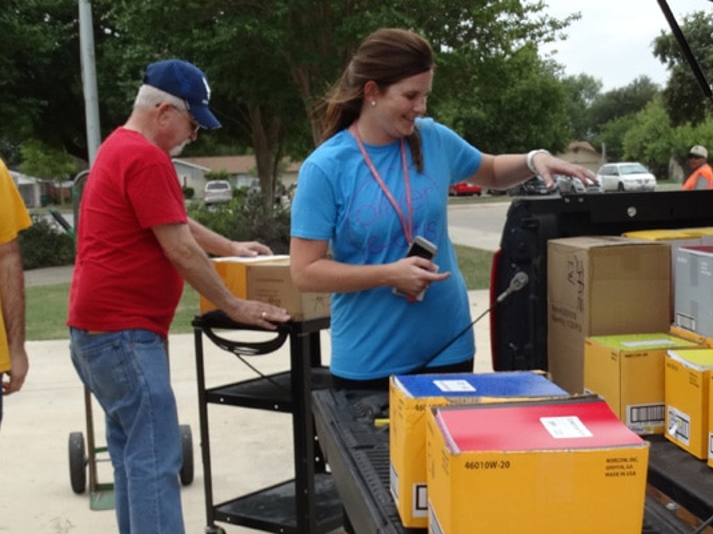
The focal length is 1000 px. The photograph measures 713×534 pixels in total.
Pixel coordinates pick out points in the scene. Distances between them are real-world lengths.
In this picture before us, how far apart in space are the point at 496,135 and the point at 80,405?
176ft

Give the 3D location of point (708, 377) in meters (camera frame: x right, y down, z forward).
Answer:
(0.73, 0.23, 2.07)

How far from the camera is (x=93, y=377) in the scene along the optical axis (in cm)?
323

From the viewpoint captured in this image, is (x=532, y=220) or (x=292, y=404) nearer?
(x=532, y=220)

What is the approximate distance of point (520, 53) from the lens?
1580 cm

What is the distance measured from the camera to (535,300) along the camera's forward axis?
2.81 meters

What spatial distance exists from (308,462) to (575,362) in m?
1.20

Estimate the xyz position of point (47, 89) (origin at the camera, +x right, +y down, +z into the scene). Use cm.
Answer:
(-600, -344, 1941)

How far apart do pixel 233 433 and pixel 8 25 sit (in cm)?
1361

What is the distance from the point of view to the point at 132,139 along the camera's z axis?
307 centimetres

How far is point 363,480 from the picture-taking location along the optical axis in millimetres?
2379

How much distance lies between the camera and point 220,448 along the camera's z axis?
17.2 ft

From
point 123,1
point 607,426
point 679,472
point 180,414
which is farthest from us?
point 123,1

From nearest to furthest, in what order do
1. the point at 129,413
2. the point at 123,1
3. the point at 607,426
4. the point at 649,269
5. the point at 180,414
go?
the point at 607,426 → the point at 649,269 → the point at 129,413 → the point at 180,414 → the point at 123,1

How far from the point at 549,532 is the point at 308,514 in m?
2.08

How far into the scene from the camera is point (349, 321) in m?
2.91

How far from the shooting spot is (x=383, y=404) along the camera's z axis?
281 centimetres

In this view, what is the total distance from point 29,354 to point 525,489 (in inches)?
260

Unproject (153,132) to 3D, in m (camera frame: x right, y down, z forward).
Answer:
(-0.64, -0.43, 3.18)

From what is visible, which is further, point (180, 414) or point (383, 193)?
point (180, 414)

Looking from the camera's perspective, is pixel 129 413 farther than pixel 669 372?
Yes

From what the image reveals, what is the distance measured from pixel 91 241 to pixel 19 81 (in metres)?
16.9

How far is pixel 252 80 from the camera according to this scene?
49.5 feet
